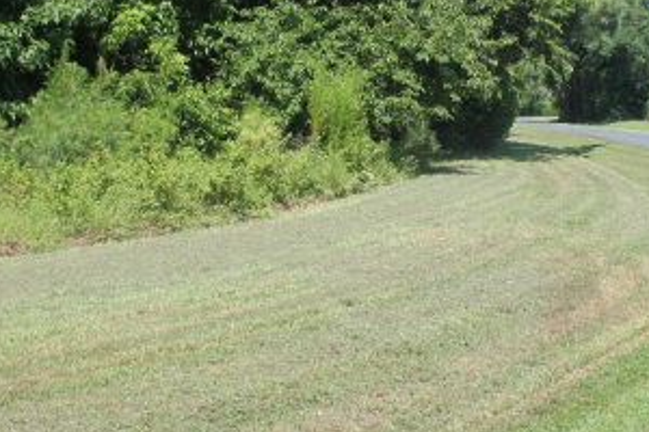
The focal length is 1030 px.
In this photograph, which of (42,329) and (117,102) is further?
(117,102)

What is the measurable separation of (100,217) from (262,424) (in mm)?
6704

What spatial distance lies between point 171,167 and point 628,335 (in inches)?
286

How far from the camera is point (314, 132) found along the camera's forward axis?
1798cm

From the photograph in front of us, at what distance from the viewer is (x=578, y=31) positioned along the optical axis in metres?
36.2

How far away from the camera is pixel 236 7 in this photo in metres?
20.2

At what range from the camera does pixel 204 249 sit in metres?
11.0

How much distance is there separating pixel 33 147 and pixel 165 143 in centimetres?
205

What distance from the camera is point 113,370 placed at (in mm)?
6593

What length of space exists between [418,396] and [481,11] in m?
18.5

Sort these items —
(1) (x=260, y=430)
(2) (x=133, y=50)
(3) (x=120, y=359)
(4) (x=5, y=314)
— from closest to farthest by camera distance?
1. (1) (x=260, y=430)
2. (3) (x=120, y=359)
3. (4) (x=5, y=314)
4. (2) (x=133, y=50)

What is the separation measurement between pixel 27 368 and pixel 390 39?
45.7ft

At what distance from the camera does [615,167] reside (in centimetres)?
2280

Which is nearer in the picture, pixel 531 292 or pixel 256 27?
pixel 531 292

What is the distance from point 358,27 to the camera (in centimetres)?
1962

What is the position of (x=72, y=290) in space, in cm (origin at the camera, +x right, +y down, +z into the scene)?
(-207, 61, 889)

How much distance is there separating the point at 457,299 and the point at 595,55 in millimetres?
51827

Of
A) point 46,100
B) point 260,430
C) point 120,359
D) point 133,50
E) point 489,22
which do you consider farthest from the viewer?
point 489,22

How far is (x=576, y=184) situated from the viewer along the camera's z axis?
1829 cm

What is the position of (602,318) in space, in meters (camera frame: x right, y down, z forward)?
(2.21, 0.82, 8.10)

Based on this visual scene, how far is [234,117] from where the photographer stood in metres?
17.3

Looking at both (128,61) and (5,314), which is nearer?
(5,314)

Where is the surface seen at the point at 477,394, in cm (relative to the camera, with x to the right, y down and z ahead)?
(92, 107, 621)
